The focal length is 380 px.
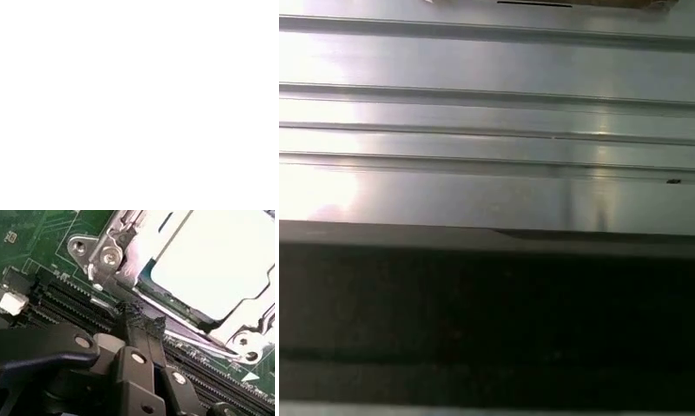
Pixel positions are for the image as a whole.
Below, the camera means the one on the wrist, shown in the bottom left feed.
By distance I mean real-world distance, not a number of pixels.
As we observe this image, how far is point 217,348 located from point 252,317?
2.2cm

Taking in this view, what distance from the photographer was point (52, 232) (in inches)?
5.98

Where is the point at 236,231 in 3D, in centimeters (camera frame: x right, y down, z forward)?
(3.6, -3.0, 14.6)

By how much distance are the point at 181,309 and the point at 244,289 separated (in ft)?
0.087

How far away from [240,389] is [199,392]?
0.80 inches

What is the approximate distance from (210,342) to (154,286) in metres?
0.039

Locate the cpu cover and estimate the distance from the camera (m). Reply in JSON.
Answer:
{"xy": [127, 213], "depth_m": 0.144}

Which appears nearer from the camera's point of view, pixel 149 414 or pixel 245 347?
pixel 149 414

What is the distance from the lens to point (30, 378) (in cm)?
9.5

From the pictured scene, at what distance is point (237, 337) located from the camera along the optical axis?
0.167m

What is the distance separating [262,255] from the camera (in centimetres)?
15.2

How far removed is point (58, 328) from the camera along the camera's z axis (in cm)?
11.1

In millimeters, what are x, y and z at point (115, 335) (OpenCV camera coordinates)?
(-9, 10, 155)

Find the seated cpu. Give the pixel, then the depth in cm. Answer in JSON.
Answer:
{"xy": [221, 251], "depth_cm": 14.9}

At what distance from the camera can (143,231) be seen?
14.6cm

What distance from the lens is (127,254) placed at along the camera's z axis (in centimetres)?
14.9

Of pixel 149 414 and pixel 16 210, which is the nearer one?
pixel 149 414

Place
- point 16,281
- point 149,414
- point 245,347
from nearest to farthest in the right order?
point 149,414 → point 16,281 → point 245,347

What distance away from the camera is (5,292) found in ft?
0.473
